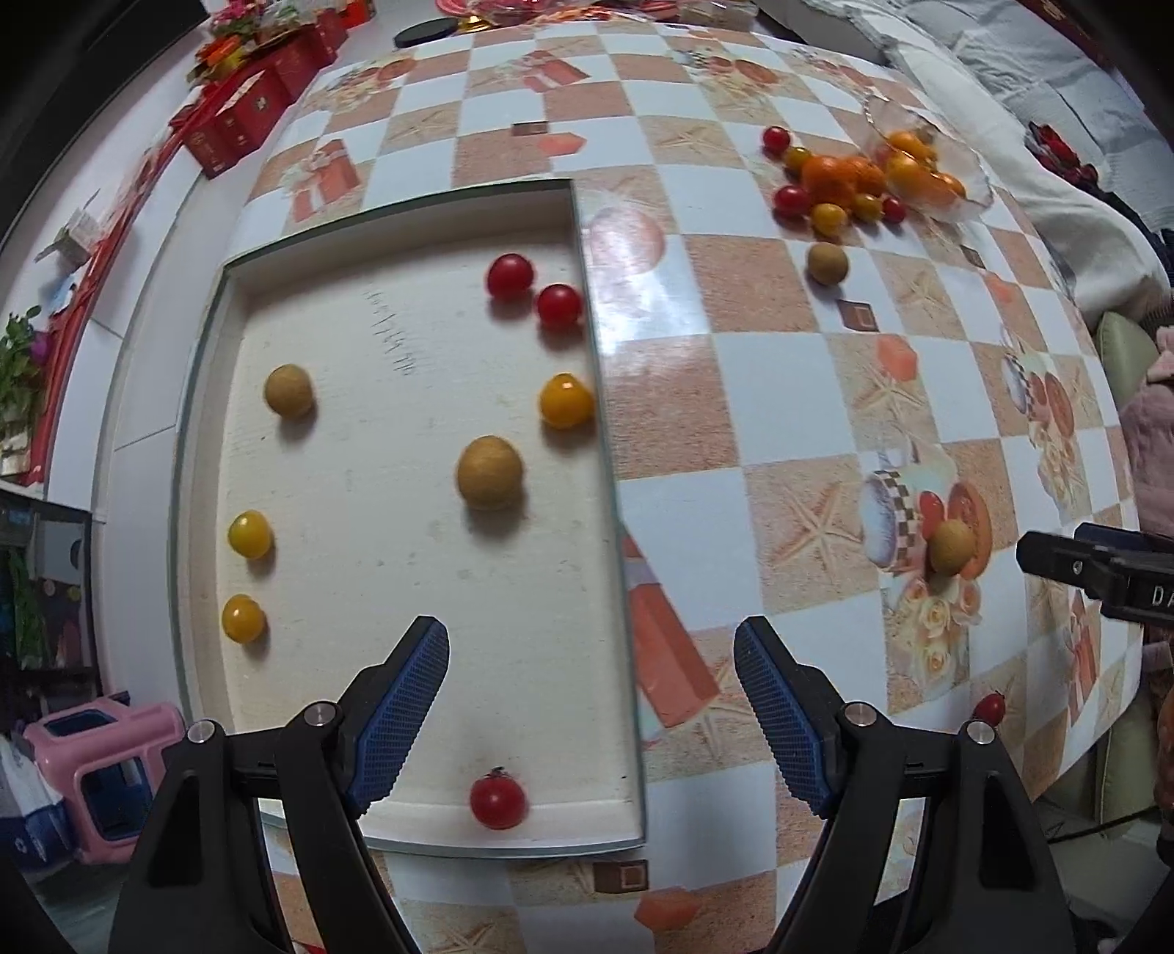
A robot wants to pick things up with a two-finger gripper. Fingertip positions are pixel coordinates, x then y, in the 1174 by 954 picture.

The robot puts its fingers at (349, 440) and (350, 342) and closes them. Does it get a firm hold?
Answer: No

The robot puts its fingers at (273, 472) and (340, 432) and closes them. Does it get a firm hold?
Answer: No

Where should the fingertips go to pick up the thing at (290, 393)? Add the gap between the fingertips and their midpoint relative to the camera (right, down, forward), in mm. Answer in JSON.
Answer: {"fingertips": [[274, 440], [325, 359]], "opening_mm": 47, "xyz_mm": [-144, -50, 185]}

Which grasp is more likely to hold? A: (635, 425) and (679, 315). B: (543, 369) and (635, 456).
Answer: B

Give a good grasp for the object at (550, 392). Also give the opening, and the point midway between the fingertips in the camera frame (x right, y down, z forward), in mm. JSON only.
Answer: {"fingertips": [[518, 386], [642, 426]], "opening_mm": 55, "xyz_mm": [-5, -39, 185]}

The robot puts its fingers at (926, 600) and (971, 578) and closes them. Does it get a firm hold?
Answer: No

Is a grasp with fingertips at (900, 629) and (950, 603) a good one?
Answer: No

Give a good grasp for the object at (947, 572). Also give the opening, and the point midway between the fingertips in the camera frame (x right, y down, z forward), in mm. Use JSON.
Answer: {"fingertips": [[936, 501], [944, 598]], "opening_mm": 50, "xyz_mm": [178, 25, 179]}

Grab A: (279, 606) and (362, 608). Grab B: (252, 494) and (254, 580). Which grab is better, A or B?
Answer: B

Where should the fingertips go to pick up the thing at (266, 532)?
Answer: [[255, 580], [266, 492]]

